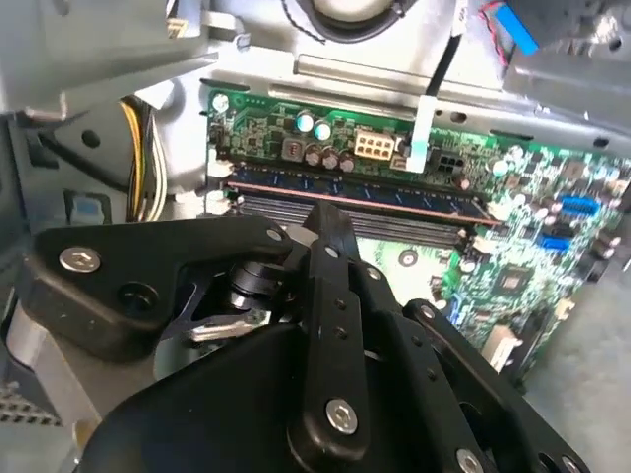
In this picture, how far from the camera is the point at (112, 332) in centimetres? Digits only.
6.3
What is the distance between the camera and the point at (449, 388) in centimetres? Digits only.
8.0
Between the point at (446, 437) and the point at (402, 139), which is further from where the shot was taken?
point at (402, 139)
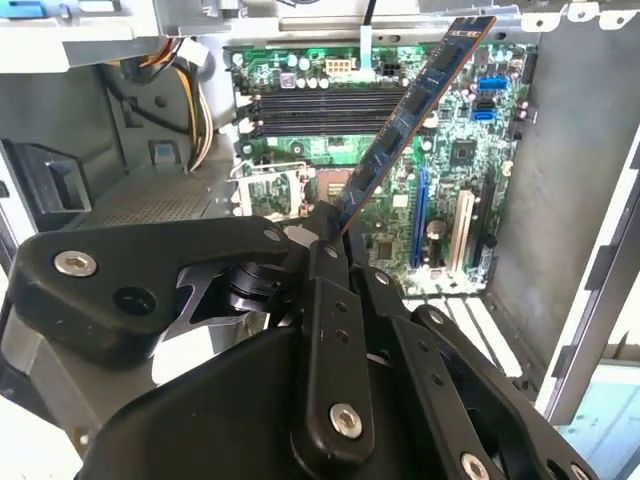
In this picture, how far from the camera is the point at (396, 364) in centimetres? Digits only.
8.7
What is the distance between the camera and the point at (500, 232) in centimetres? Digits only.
38.8
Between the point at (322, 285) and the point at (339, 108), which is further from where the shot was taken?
point at (339, 108)
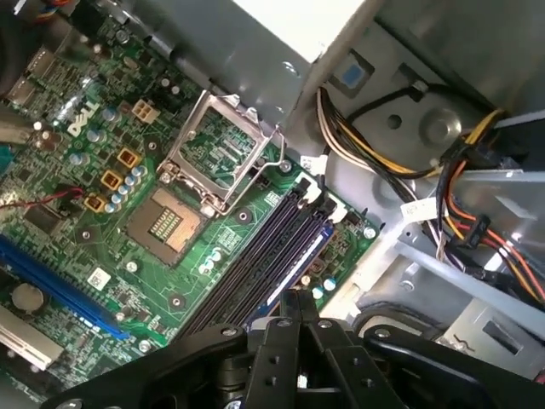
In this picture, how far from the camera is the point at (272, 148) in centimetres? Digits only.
20.7
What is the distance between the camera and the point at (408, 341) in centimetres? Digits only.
10.4
